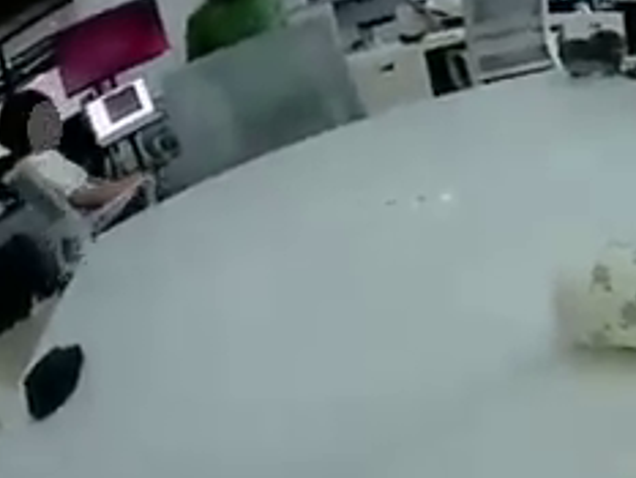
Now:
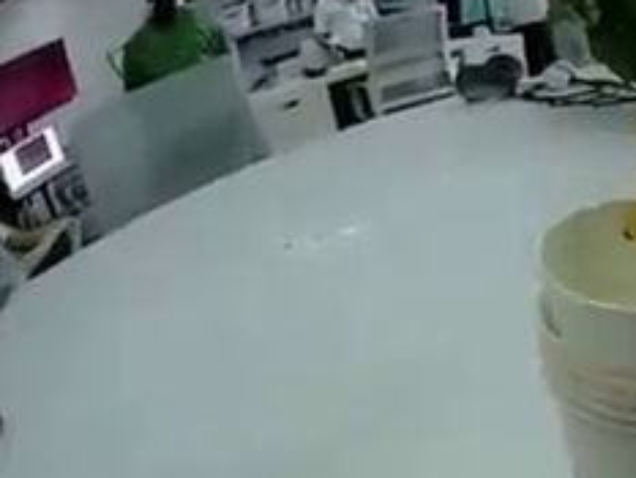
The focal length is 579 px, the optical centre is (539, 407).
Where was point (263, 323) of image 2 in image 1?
[359, 279]
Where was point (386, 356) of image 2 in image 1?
[487, 321]
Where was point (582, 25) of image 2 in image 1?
out of view
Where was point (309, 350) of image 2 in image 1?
[407, 310]
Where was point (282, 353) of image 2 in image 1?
[379, 310]
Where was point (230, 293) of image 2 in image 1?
[325, 248]
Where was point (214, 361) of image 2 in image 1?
[307, 314]
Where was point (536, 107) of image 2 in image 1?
out of view
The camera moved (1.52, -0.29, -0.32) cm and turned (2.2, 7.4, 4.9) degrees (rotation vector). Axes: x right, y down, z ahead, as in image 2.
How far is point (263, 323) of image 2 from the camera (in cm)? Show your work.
In image 1: (359, 279)
Lens distortion: too large to triangulate
Estimated depth ≈ 43.2 cm
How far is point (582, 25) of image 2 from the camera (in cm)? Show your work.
In image 1: out of view, so can't triangulate
Estimated depth ≈ 71.1 cm
